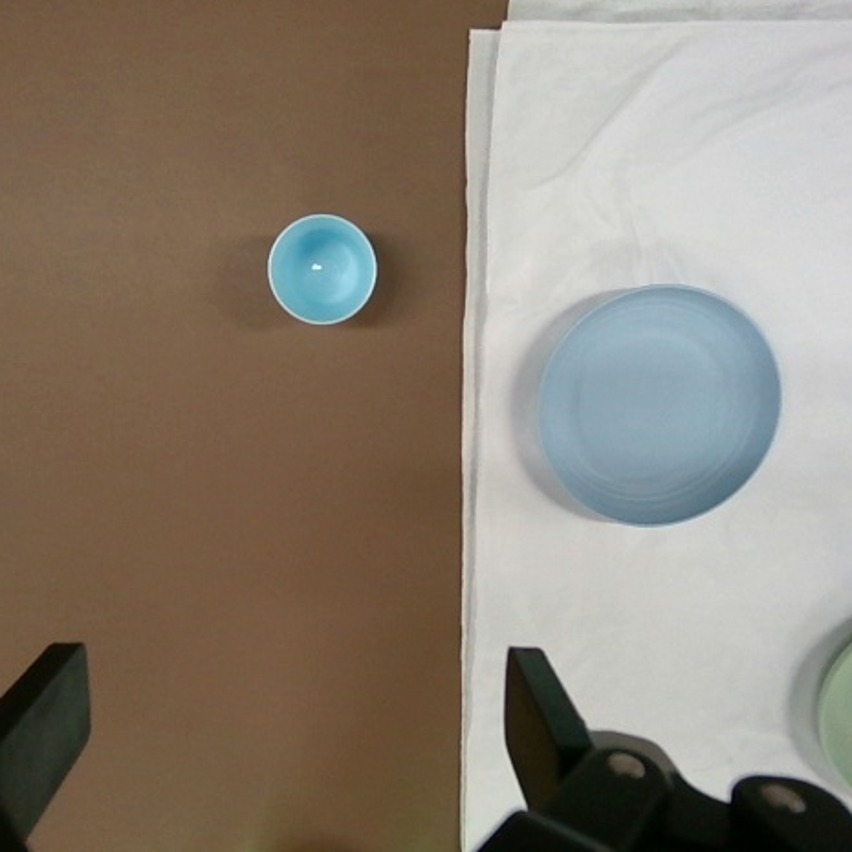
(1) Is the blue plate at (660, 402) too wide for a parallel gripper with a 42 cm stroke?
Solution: no
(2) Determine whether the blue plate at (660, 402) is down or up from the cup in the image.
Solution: down
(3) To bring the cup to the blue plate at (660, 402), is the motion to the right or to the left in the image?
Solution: right
